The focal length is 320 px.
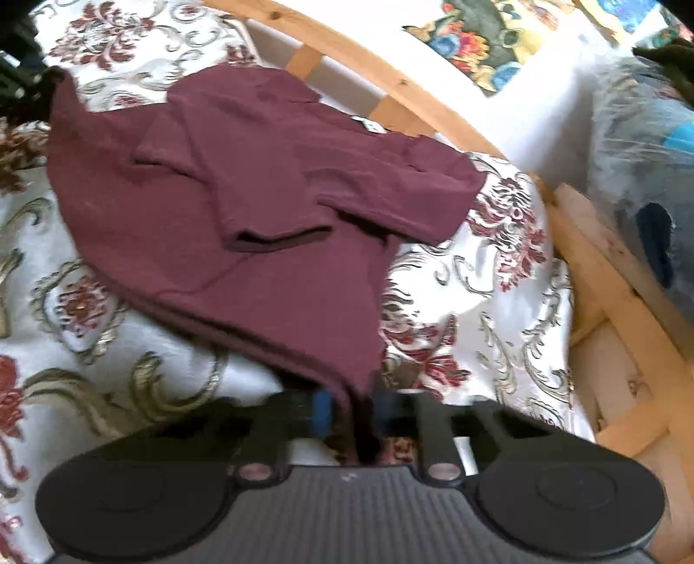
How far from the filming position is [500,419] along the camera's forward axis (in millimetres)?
75

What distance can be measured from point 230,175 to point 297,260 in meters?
0.108

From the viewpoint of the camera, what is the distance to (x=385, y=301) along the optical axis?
26.4 centimetres

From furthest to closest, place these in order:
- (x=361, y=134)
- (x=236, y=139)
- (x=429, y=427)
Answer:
(x=361, y=134), (x=236, y=139), (x=429, y=427)

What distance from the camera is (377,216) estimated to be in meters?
0.312

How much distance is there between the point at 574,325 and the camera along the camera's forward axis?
358mm

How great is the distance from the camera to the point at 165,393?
135 millimetres

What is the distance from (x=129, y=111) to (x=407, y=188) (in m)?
0.320

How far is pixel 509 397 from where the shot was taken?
232 mm

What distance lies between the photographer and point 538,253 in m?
0.403

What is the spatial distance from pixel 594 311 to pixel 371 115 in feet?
1.603

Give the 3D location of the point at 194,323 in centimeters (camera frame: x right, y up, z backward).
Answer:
(-7.6, -1.1, -14.4)

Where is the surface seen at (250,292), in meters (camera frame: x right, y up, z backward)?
(-0.063, 0.006, -0.193)

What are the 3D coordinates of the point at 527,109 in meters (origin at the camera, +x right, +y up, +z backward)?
(0.369, 0.402, -0.513)

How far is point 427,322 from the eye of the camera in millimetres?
248

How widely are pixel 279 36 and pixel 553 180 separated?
0.653m

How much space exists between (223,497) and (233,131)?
0.338 m

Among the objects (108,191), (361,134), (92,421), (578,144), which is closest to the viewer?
(92,421)

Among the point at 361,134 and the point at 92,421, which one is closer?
the point at 92,421

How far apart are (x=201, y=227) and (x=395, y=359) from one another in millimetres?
169

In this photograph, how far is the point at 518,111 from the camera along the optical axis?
0.520 metres

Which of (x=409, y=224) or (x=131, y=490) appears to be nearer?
(x=131, y=490)
